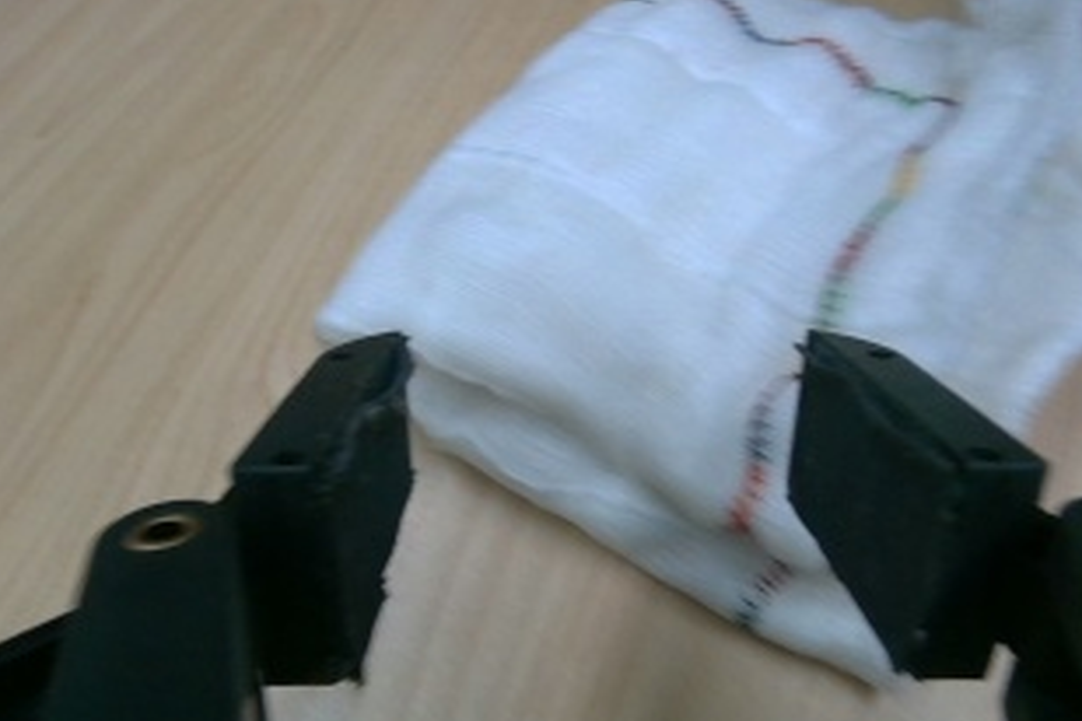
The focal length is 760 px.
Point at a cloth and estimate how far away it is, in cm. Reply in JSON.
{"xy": [723, 253], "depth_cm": 15.4}
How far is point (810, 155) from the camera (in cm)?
16.7
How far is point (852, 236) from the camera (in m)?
0.15
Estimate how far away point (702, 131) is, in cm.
16.8
